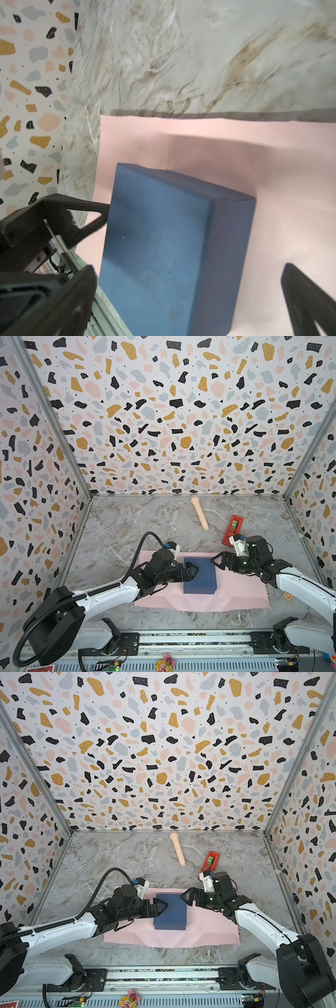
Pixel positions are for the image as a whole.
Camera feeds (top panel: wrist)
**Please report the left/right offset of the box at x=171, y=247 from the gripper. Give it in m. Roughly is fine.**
I'd say 0.01 m left.

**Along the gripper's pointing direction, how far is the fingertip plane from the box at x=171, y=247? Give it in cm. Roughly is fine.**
About 4 cm, forward only.

